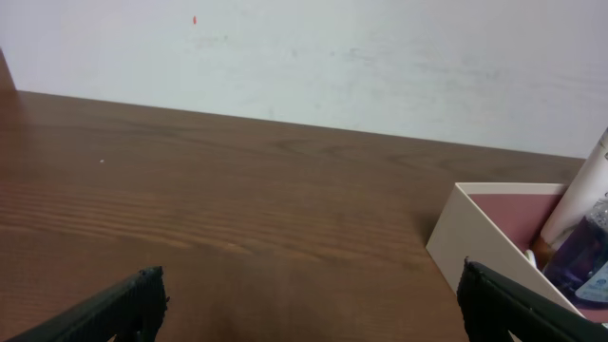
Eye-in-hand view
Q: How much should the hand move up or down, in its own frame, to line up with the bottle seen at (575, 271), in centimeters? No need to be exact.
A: You'd move 14 cm down.
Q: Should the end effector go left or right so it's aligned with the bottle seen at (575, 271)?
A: Looks like right.
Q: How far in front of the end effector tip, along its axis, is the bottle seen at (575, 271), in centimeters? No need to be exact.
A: Roughly 15 cm ahead of the tips.
